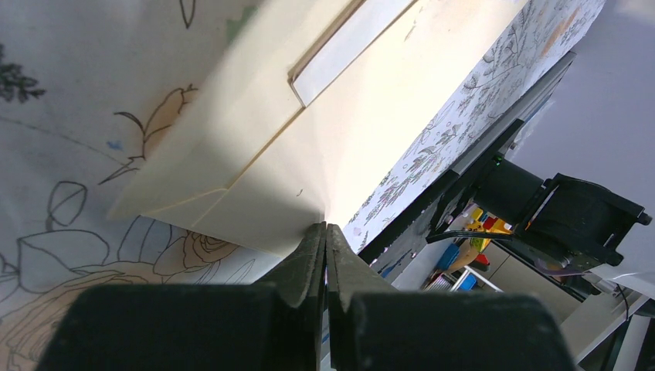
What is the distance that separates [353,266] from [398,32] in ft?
0.256

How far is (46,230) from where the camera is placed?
61mm

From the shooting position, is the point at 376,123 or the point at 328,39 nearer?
the point at 328,39

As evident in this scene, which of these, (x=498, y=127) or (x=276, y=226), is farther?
(x=498, y=127)

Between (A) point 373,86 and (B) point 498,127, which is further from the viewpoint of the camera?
(B) point 498,127

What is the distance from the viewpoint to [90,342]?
30 millimetres

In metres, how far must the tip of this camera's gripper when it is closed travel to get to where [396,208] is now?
0.101

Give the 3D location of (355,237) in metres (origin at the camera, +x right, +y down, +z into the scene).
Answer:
(0.016, 0.030, 0.204)

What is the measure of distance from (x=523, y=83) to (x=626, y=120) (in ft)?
1.146

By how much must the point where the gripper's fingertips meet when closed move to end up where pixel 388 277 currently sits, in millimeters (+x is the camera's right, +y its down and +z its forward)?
(65, 75, 201)

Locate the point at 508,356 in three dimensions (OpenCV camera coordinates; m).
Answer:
(0.016, 0.015, 0.029)

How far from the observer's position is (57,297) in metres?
0.071

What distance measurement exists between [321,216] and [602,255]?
30.2cm

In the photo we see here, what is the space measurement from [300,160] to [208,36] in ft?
0.174

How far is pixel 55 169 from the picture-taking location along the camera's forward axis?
2.23 inches

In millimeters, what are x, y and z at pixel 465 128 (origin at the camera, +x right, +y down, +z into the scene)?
(106, -47, 257)

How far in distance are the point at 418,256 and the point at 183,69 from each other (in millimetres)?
431

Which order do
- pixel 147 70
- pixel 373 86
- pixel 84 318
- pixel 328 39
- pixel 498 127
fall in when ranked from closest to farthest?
pixel 84 318
pixel 147 70
pixel 328 39
pixel 373 86
pixel 498 127

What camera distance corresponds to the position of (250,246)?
0.386 feet

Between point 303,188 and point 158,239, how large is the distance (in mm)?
53

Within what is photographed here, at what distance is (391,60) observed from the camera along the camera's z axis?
0.118m

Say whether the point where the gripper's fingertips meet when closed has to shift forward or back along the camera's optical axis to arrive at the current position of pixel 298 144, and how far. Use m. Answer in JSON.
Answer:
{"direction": "back", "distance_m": 0.044}

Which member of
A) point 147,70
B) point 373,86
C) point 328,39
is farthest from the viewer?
point 373,86

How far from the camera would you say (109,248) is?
7.4cm

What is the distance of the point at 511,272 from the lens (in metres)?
4.383

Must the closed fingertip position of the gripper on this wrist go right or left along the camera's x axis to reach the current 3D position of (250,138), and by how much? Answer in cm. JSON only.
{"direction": "left", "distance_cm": 1.9}

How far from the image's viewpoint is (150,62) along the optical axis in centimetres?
5.8
